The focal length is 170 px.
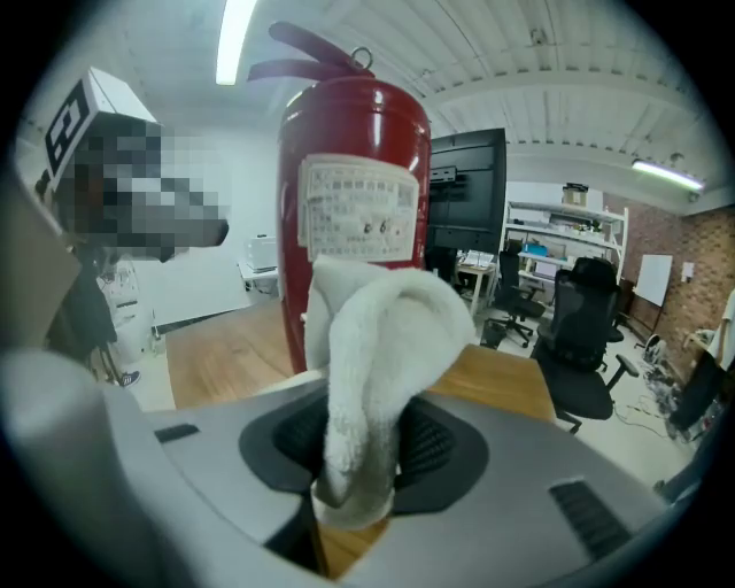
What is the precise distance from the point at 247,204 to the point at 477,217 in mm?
2286

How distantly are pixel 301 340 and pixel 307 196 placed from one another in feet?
0.341

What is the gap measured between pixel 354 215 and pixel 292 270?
52 mm

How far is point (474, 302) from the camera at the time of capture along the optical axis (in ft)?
6.450

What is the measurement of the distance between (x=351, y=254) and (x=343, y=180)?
0.040 meters

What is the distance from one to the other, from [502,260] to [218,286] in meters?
3.380

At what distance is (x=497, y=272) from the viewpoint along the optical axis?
95.42 inches

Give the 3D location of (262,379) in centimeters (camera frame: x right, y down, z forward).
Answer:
(-21.7, 18.5, 30.9)

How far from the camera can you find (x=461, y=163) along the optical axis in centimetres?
73.8

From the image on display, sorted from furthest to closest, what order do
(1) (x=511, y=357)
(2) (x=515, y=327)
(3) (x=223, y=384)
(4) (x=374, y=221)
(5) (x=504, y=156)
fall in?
1. (2) (x=515, y=327)
2. (5) (x=504, y=156)
3. (1) (x=511, y=357)
4. (3) (x=223, y=384)
5. (4) (x=374, y=221)

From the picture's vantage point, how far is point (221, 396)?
24.4cm

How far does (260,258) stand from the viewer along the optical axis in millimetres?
1226

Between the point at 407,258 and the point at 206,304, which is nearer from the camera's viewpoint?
the point at 407,258

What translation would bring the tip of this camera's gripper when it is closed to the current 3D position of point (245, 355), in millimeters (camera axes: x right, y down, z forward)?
(-299, 110, 267)

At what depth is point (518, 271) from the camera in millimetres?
1736

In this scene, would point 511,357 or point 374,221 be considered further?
point 511,357

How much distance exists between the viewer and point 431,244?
94.8cm

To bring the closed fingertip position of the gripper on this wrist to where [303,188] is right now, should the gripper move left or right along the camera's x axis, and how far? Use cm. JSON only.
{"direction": "left", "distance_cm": 2.8}

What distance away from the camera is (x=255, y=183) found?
1673 millimetres

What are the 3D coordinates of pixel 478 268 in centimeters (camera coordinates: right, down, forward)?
(139.6, -29.0, 192.5)

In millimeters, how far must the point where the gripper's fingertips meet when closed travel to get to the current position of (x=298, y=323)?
57

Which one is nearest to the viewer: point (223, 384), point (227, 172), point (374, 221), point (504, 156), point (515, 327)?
point (374, 221)

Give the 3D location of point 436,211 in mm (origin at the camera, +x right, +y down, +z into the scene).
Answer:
(408, -458, 905)

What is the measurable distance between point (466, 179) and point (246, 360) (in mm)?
1181

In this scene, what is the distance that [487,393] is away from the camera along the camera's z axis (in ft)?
0.919

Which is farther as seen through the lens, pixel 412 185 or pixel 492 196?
pixel 492 196

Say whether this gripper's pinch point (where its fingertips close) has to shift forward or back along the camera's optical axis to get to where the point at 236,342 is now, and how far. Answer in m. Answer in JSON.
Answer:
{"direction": "forward", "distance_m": 0.312}
